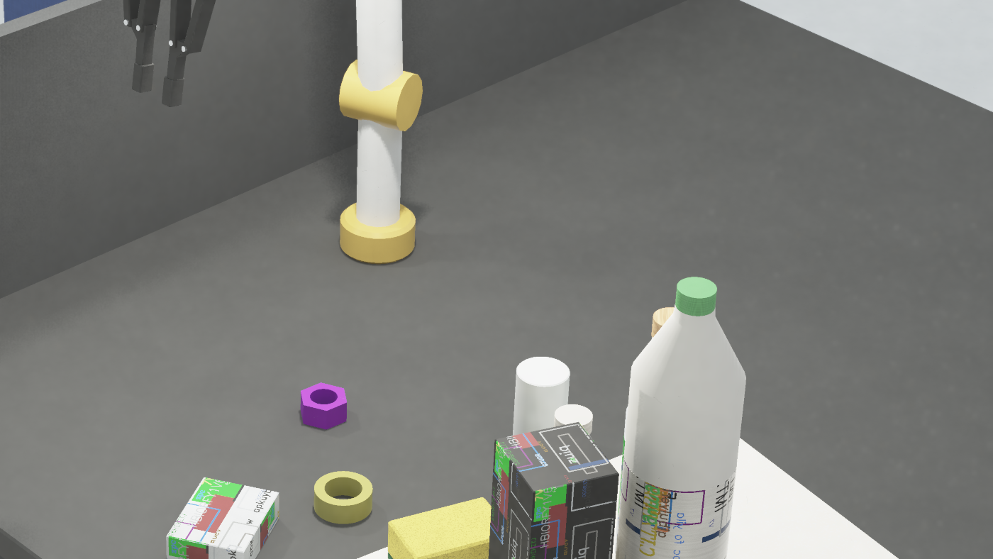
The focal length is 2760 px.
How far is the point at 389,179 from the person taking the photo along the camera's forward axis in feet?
8.636

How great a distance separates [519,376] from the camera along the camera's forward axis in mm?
2379

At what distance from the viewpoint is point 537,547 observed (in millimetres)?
2056

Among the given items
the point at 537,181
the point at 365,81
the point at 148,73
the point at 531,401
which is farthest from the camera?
the point at 537,181

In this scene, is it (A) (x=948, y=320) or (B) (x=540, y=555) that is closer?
(B) (x=540, y=555)

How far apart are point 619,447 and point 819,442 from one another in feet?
0.588

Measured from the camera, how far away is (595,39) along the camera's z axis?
309.4 centimetres

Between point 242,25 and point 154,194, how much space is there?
0.603ft

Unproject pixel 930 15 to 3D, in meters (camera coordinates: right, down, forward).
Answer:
(0.827, -0.503, 5.262)

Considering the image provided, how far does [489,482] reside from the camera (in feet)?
7.775

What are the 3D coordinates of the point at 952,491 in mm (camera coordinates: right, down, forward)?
(394, 184, 2387)

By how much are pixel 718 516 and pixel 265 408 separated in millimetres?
496

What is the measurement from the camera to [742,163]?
9.408 ft

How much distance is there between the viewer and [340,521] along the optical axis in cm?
230.9

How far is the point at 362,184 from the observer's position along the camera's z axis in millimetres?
2639

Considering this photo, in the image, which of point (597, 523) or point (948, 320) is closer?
point (597, 523)

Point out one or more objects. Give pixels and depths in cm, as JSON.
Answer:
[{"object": "box", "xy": [223, 522], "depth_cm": 225.8}, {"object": "cylinder", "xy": [539, 393], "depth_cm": 237.2}]

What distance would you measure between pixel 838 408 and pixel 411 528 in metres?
0.458
